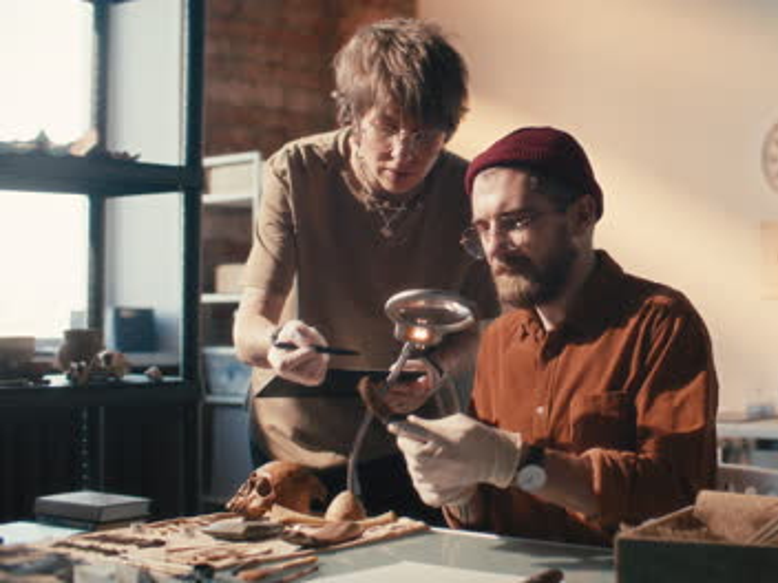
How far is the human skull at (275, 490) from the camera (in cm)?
164.5
